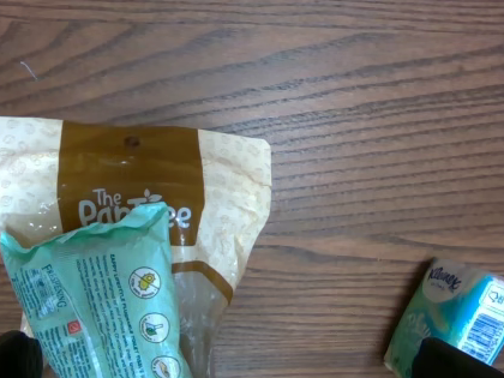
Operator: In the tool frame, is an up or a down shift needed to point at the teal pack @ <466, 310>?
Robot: down
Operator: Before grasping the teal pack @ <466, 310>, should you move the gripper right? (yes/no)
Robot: yes
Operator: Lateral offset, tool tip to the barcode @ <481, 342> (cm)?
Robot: 13 centimetres to the right
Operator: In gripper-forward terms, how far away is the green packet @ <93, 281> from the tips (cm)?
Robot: 6 centimetres
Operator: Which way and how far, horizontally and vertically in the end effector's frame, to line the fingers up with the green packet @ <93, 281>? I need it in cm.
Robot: 5 centimetres to the left, 2 centimetres down
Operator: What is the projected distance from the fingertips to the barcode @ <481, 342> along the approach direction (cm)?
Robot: 7 centimetres
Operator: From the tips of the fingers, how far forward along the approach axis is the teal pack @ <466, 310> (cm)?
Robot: 8 centimetres
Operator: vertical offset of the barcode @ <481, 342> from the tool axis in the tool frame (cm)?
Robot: 7 centimetres down
